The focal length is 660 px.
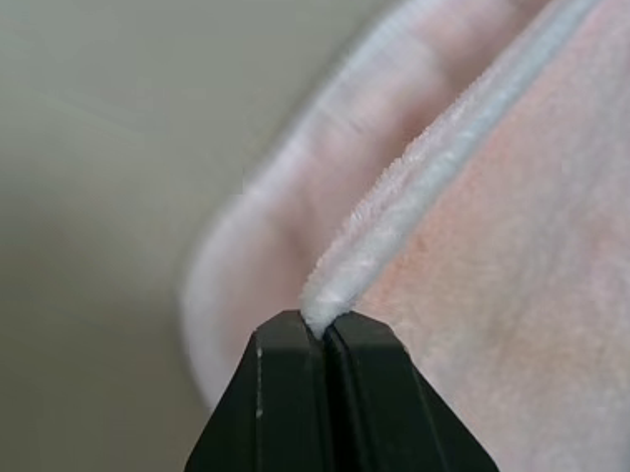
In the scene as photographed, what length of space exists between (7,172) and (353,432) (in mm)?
125

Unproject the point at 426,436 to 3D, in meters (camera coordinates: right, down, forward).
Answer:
(0.011, 0.020, 0.067)

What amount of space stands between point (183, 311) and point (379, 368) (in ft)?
0.281

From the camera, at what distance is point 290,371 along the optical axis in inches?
2.90

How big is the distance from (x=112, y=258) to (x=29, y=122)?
0.046 meters

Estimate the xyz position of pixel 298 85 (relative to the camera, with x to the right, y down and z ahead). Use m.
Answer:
(-0.005, -0.046, 0.204)

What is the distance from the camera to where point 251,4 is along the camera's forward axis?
0.714 ft

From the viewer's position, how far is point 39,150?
16.2 cm

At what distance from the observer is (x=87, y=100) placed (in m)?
0.175

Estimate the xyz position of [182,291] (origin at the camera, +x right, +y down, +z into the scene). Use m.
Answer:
(-0.032, 0.013, 0.154)

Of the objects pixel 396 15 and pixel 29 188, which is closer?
pixel 29 188

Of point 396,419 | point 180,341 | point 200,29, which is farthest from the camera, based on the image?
point 200,29

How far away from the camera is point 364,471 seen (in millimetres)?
62

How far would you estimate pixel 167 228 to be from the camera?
16.2cm

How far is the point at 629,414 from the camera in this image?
17.2 centimetres

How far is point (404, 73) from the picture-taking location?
221mm

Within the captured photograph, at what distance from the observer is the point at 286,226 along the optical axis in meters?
0.172

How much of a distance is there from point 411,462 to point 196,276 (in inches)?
4.01

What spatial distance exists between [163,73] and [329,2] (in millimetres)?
72

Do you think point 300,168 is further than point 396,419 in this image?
Yes

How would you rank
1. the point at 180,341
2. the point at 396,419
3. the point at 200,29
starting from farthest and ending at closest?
the point at 200,29, the point at 180,341, the point at 396,419

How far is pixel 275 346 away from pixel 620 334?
0.132 metres
